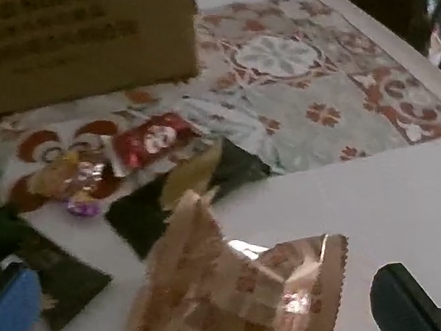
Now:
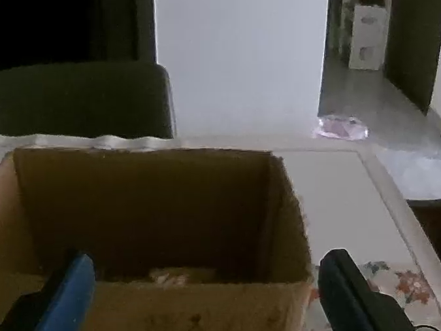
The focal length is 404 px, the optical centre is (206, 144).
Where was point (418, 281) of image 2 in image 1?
[319, 6]
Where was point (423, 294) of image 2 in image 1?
[325, 11]
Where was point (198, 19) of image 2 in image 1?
out of view
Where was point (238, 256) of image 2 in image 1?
out of view
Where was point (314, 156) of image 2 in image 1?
out of view
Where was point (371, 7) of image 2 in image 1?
out of view
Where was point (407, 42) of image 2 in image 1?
out of view
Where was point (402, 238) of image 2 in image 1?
out of view
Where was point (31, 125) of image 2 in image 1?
out of view
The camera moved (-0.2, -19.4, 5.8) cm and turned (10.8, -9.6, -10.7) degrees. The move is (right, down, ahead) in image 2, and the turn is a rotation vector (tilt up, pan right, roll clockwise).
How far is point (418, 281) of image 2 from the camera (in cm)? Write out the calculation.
Same point in image 1: (319, 6)
Lens distortion: too large to triangulate
Depth by eye ≈ 37.7 cm
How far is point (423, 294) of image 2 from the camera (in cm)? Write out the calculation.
Same point in image 1: (325, 11)
Lens distortion: too large to triangulate
Depth by eye ≈ 36.1 cm
